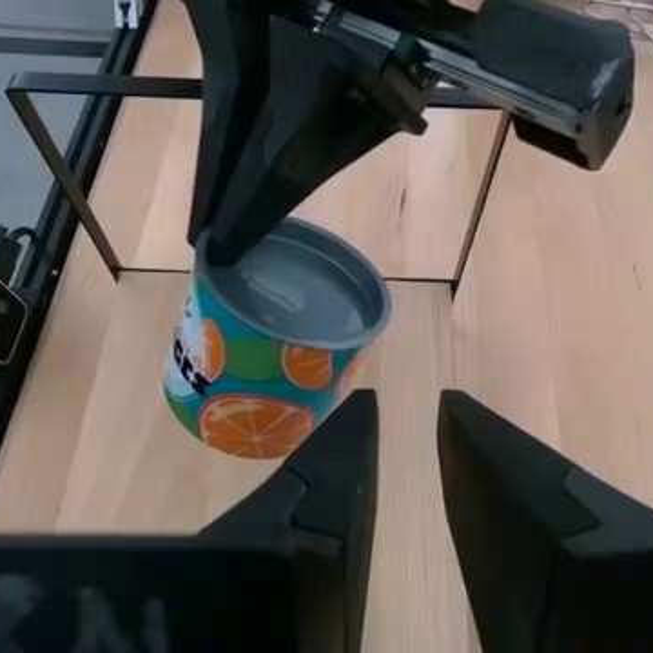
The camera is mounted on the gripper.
how far forward along the gripper's axis is the tilted can at [271, 360] relative to the finger tips
Roughly is fine.
~6cm
If the jaws kept going straight ahead, would they pass within 2cm of the tilted can at [271, 360]? (Y/N)
N
